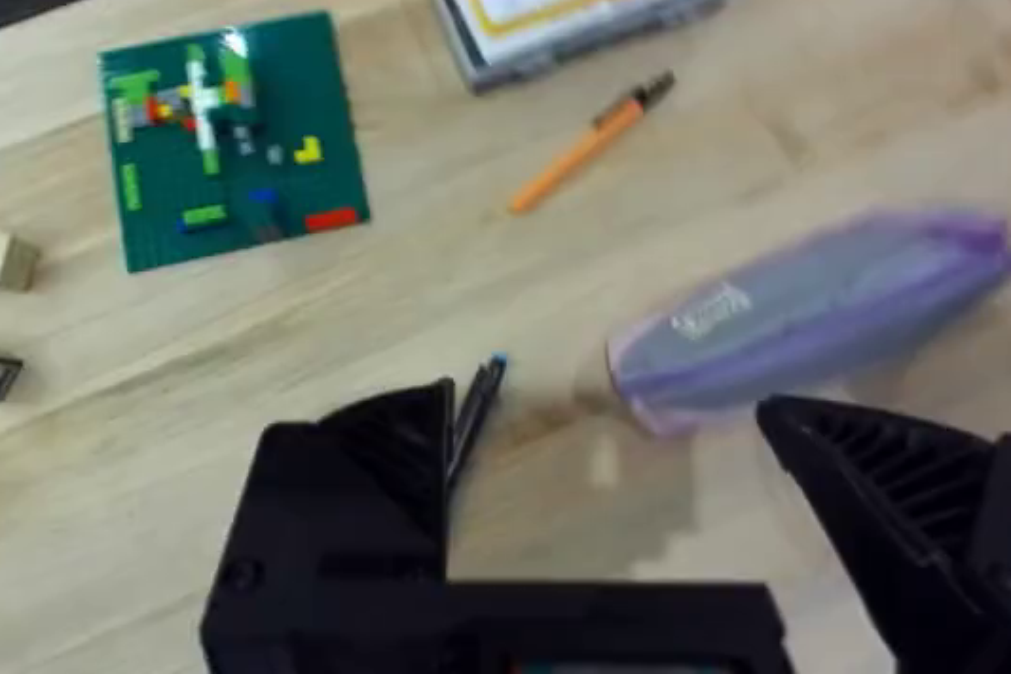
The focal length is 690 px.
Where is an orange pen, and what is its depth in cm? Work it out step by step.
Position in the image: (615, 122)
Edge pixels: (511, 207), (672, 74)
Span in pixels = sqrt((672 - 511)^2 + (207 - 74)^2) = 209 px
True span: about 14.0 cm
Distance = focal length * true span / span in pixels = 690 * 14.0 / 209 = 46.2 cm
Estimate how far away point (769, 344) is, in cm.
34.4
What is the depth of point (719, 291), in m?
0.37
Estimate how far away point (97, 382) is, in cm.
44.0
